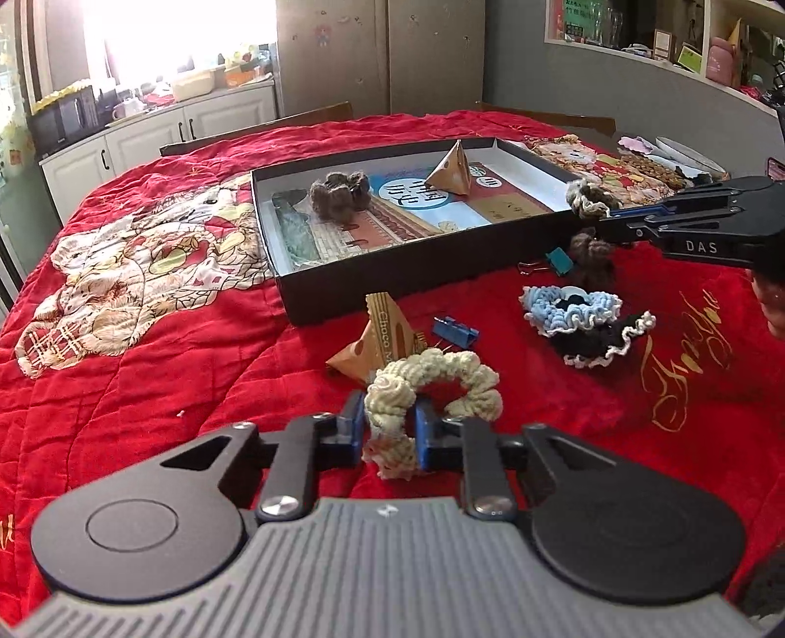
Relative to the camera, where is the tan pyramid snack pack? Axes are x right, y down, z forward; units are millimetres.
Answer:
(61, -142, 344)
